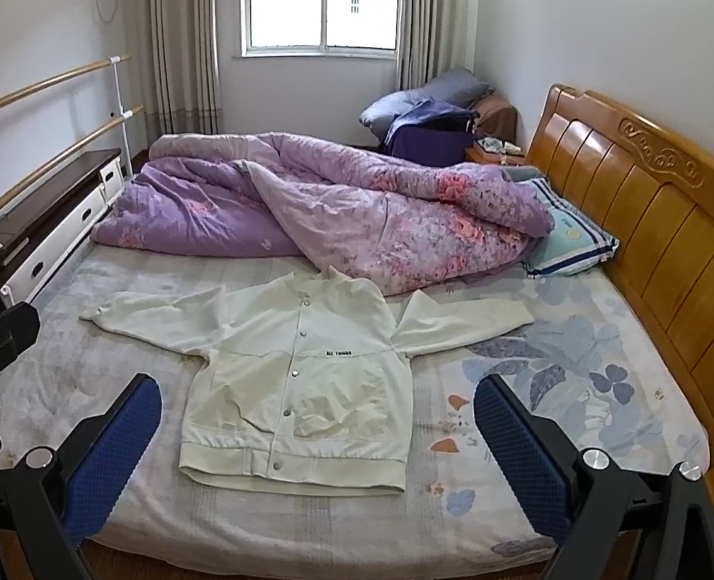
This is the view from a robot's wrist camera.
From the lens, the surface at [572, 18] is about 145 cm away.
From the lens, the surface at [629, 221] is about 116 cm away.
The surface at [333, 74] lies at a distance from the surface at [572, 18] of about 215 cm.
The surface at [333, 74] appears at a camera distance of 303 cm.
Relative to the camera, the surface at [564, 317] sits at a depth of 112 cm.
